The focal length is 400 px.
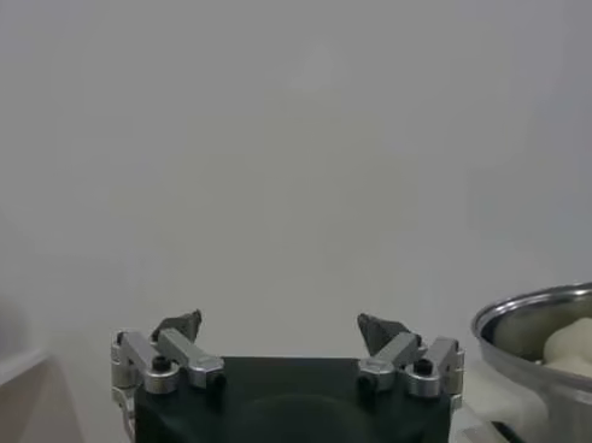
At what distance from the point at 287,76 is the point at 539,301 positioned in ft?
1.52

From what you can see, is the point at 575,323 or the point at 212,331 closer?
the point at 575,323

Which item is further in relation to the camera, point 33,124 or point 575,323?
point 33,124

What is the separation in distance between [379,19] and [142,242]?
0.52 metres

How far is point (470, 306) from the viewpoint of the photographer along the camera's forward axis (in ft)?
2.12

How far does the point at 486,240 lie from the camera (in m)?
0.64

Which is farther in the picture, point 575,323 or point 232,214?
point 232,214

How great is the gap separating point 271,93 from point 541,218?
465 millimetres

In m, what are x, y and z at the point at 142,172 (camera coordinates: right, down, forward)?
(-0.252, -0.080, 0.637)

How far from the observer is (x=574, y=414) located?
0.852 feet

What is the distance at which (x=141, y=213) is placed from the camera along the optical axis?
63.8 centimetres

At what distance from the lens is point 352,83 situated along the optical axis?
2.100 feet

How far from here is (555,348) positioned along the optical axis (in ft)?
1.35

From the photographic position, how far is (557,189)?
647mm

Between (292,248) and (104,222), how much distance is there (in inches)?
12.40

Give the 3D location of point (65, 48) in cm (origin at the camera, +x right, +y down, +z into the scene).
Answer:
(-38.5, -28.9, 63.6)

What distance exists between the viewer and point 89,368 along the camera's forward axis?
642mm

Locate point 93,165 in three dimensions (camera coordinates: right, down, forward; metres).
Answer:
(-0.337, -0.093, 0.636)

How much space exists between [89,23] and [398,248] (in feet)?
2.06

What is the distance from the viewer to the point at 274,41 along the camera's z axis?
63.8 cm

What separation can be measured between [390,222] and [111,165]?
46.2cm
